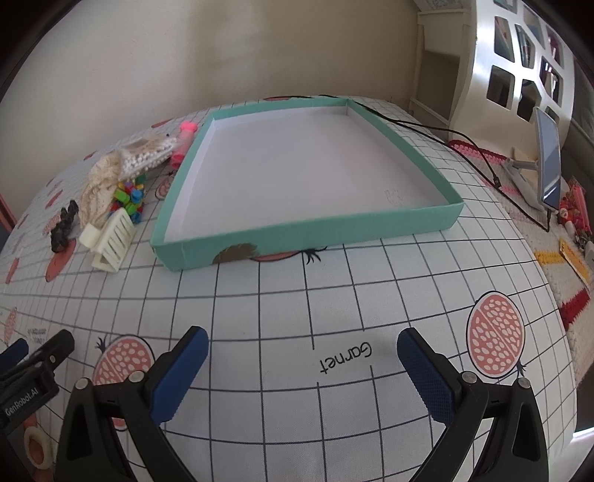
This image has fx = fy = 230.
Comparing the spot at (261, 119) and the spot at (280, 66), the smaller distance from the camera belongs to the spot at (261, 119).
The z-distance from the camera to the spot at (348, 129) is 0.275 meters.
Given the spot at (180, 104) and the spot at (248, 160), the farther one from the lens is the spot at (180, 104).
From the lens, the spot at (444, 116) is about 0.440 meters away.
The straight-line distance between the spot at (248, 160) and the spot at (280, 66) is 0.397 meters.
From where the picture was taken, the spot at (491, 207) is about 0.183 meters away.
The actual distance between the spot at (444, 116) and the spot at (180, 104) is close to 0.717 meters.
